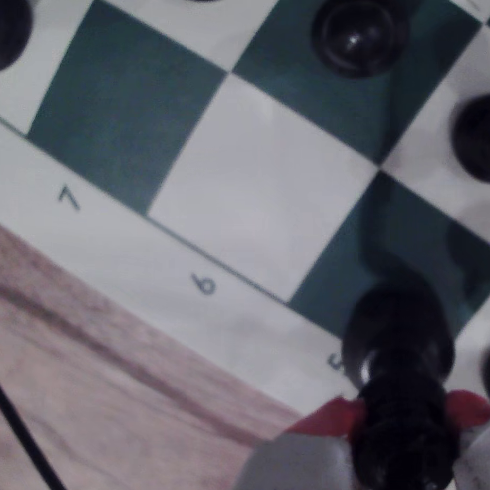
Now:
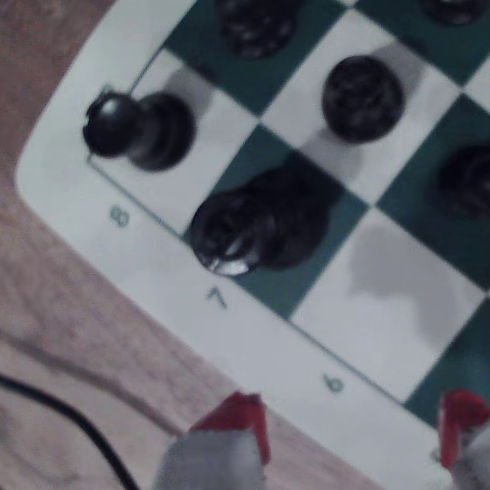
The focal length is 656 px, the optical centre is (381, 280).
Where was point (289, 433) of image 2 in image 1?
[163, 343]
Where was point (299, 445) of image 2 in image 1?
[178, 356]
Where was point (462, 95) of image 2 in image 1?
out of view
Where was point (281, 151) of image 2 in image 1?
[122, 22]
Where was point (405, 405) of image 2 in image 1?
[290, 305]
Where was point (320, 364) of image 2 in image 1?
[187, 263]
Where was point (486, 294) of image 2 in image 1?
[379, 167]
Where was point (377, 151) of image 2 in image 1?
[230, 6]
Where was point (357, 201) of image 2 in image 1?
[211, 68]
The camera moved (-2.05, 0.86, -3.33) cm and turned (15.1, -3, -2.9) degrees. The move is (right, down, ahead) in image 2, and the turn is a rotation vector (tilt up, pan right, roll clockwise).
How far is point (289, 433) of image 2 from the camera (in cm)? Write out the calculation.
In image 1: (163, 343)
Lens distortion: too large to triangulate
Estimated depth ≈ 17.5 cm
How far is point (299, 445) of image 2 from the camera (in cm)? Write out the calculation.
In image 1: (178, 356)
Lens distortion: too large to triangulate
Estimated depth ≈ 17.6 cm
